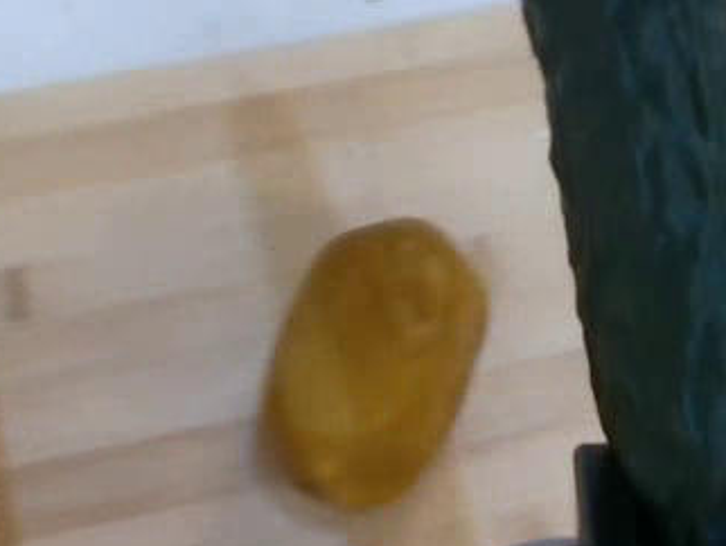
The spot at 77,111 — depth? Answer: Depth: 49.5 cm.
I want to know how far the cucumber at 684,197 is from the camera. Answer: Maybe 15.4 cm.
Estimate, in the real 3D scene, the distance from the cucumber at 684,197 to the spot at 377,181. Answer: Roughly 32.5 cm in a straight line.
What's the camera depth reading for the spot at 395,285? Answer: Depth: 39.7 cm.
